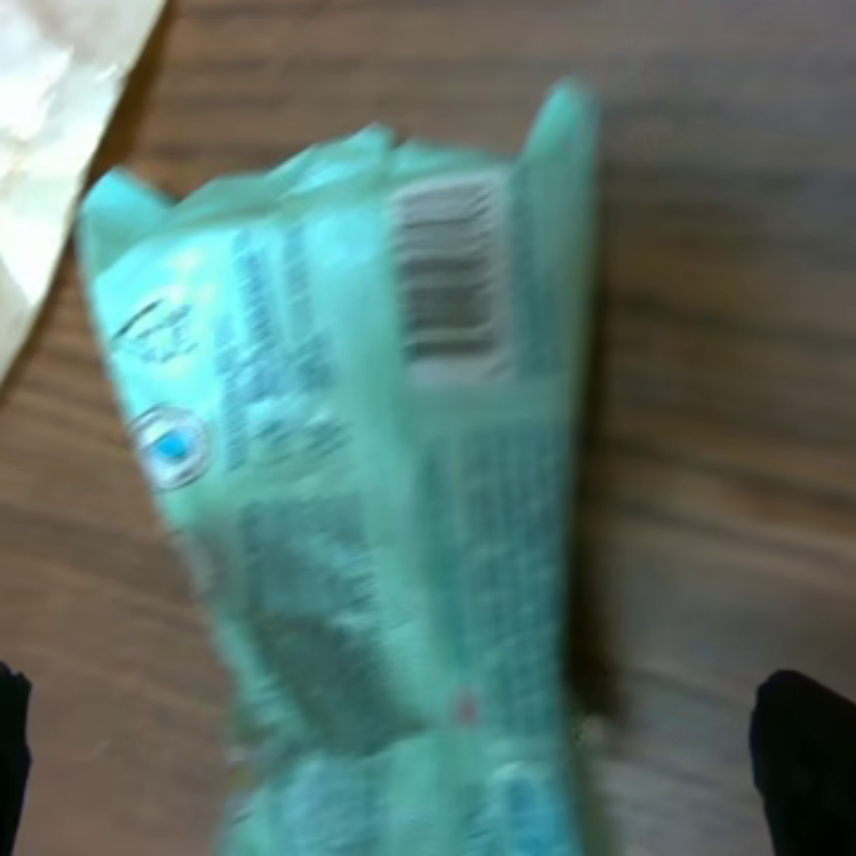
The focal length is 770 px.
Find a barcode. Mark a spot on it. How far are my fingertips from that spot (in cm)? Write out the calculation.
Where the fingertips would meet: pixel (407, 706), depth ≈ 9.5 cm
Barcode: pixel (450, 210), depth ≈ 10.0 cm
Forward = object depth - fingertip depth = 10.0 - 9.5 = 0.5 cm
Right of the fingertips ≈ 0.6 cm
Down from the fingertips ≈ -6.3 cm
Straight-line distance = sqrt(forward^2 + right^2 + down^2) = sqrt(0.5^2 + 0.6^2 + (-6.3)^2) = 6.3 cm
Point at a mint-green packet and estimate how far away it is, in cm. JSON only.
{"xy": [338, 305], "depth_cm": 10.6}
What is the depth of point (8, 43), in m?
0.123
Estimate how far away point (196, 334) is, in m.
0.113
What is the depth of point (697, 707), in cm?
13.2
